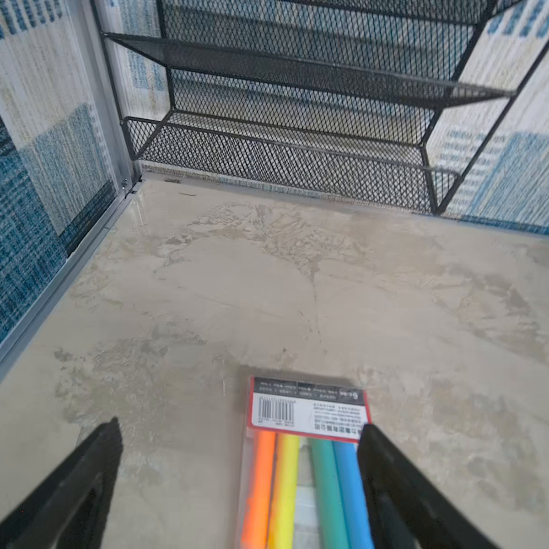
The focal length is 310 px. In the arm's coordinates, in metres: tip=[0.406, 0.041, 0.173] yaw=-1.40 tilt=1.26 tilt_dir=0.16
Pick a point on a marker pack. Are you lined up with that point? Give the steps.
Marker pack: pixel (309, 413)
Where the gripper would land if lowered vertically: (224, 526)
Offset right in the picture: about 0.062 m
Offset up in the picture: about 0.058 m
Picture right, in the arm's axes = (cos(yaw), sin(yaw)) = (cos(-1.40), sin(-1.40)) = (0.170, -0.985)
Picture up, in the arm's axes = (-sin(yaw), cos(yaw)) = (0.985, 0.170)
Move = offset right * picture right + offset up * picture up = 0.062 * (0.170, -0.985) + 0.058 * (0.985, 0.170) = (0.068, -0.051) m
New position = tip + move = (0.406, 0.041) + (0.068, -0.051) = (0.474, -0.010) m
Length of the move = sqrt(0.068^2 + (-0.051)^2) = 0.085 m
Lined up (within 0.02 m)? 0.085 >= 0.02, so no
